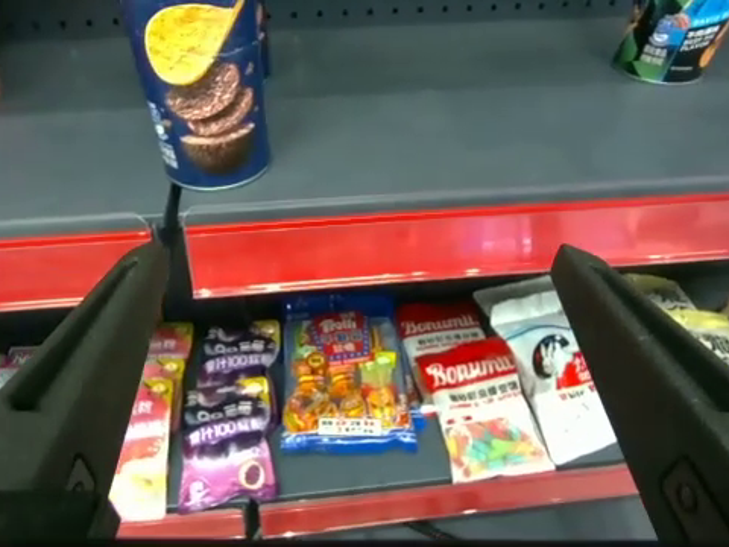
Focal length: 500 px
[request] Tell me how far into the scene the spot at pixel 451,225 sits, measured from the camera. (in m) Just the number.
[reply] 0.281
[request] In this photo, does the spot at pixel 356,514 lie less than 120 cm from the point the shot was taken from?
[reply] Yes.
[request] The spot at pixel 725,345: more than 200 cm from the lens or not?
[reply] No.
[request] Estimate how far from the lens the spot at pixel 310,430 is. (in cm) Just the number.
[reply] 58.8
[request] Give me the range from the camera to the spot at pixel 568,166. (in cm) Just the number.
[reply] 31.3
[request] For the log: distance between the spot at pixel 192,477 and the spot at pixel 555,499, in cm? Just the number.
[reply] 44.1
